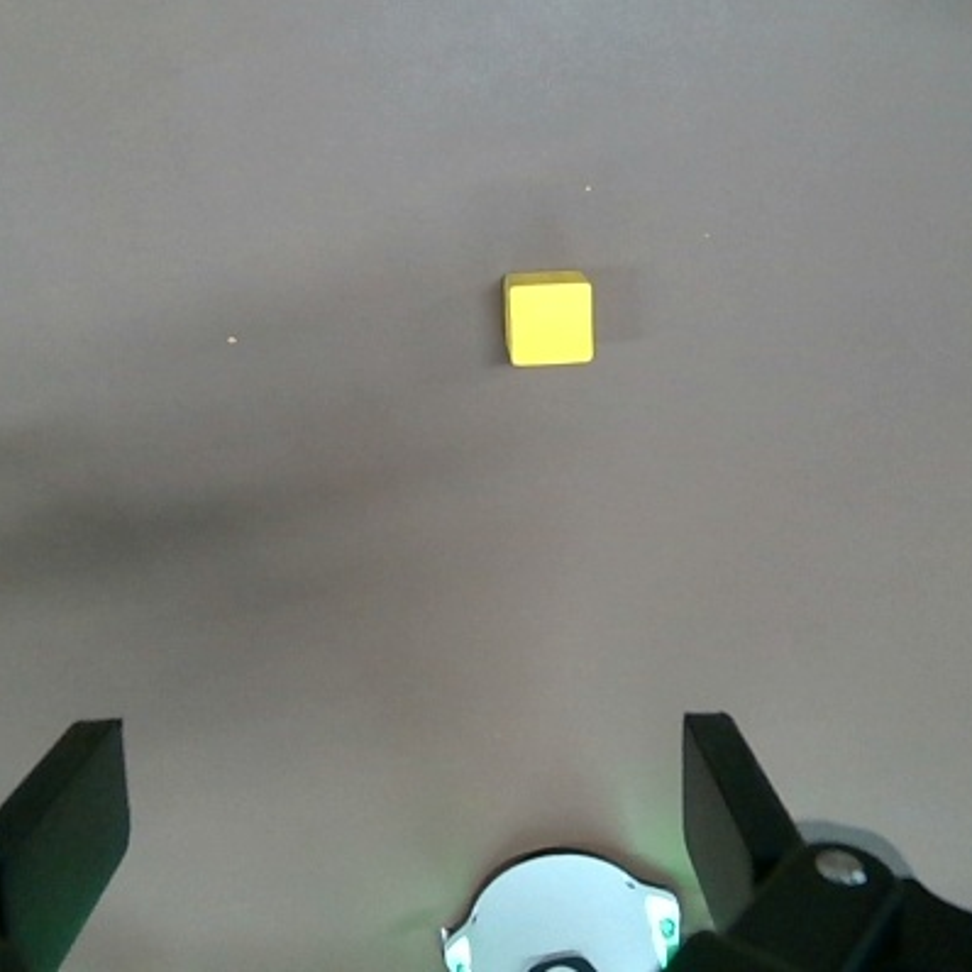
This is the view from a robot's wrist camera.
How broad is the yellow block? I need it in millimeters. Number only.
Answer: 51
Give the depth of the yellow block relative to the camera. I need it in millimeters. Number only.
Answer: 563
